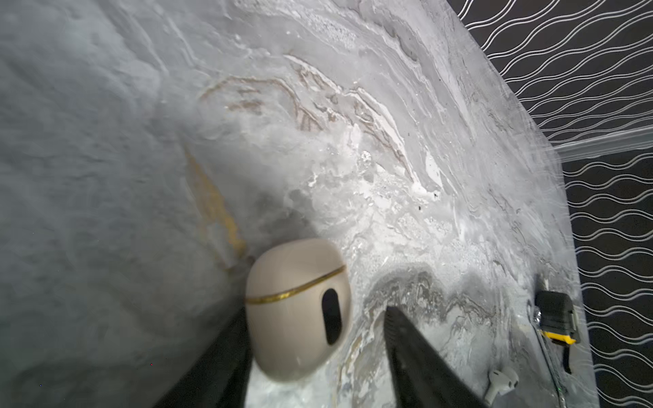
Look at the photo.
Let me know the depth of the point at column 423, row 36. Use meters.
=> About 0.233 m.
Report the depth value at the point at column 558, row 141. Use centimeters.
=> About 62.2 cm.
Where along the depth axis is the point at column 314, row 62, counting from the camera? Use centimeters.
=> About 14.1 cm.
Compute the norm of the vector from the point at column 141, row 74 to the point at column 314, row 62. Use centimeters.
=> About 9.0 cm.
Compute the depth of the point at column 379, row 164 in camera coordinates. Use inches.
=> About 6.5 in.
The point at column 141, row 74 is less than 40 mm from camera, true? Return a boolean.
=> False
